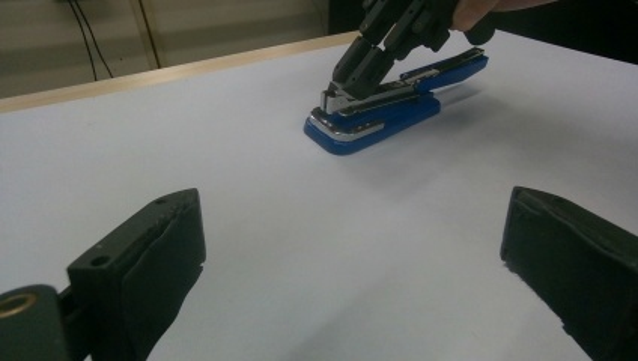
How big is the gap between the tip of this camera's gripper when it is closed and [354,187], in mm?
121

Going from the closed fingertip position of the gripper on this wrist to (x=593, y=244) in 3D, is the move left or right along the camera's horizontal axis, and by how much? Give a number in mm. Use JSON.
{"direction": "right", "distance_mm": 46}

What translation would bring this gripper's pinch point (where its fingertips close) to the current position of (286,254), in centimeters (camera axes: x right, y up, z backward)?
(-2.8, -3.5, -7.4)

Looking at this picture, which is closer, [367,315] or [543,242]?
[543,242]

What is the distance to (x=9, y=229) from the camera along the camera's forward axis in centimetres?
19.5

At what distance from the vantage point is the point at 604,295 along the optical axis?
64 millimetres

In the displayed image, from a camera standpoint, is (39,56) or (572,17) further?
(39,56)

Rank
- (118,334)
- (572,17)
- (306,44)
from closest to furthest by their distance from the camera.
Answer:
(118,334)
(306,44)
(572,17)

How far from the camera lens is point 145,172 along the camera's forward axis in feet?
0.784

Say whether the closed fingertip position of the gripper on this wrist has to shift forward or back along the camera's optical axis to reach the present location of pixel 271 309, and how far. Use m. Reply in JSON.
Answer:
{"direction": "forward", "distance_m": 0.049}

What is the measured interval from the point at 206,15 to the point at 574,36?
4.176 feet

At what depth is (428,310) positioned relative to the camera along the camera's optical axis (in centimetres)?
16.5

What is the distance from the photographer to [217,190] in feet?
0.743

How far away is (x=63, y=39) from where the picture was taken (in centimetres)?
107.9

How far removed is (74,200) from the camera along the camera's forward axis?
215mm

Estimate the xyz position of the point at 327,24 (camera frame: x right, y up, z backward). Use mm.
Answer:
(42, 823, -1715)

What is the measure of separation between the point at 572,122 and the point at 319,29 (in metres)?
1.588

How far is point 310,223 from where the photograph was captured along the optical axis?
20.6 cm

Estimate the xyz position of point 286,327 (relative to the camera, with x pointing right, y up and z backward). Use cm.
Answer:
(-1.6, -7.0, -15.6)

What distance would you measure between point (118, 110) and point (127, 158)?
0.084m

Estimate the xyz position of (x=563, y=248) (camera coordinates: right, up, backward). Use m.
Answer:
(0.055, -0.015, -0.073)

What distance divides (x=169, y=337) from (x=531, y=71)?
479 millimetres

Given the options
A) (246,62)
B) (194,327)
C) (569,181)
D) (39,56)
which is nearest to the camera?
(194,327)

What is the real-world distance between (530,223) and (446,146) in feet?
0.672

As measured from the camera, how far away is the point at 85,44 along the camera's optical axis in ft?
3.676

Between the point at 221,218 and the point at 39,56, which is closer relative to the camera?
the point at 221,218

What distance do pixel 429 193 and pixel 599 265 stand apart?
16.9 cm
